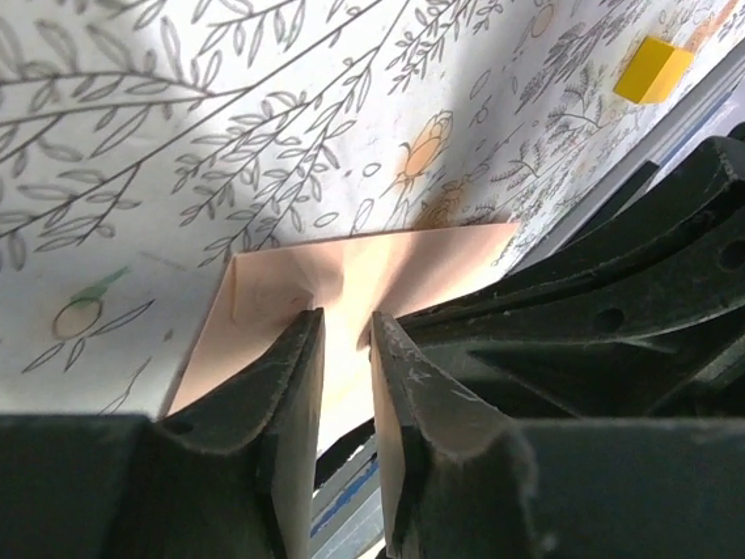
[request] The yellow block near x=651, y=77 sits on which side of the fingers, left or right?
(A) left
(B) right
[reply] (B) right
[request] how far in front of the tool tip is the yellow block near x=651, y=77, along the approach
(A) 12.0 cm
(B) 5.6 cm
[reply] (A) 12.0 cm
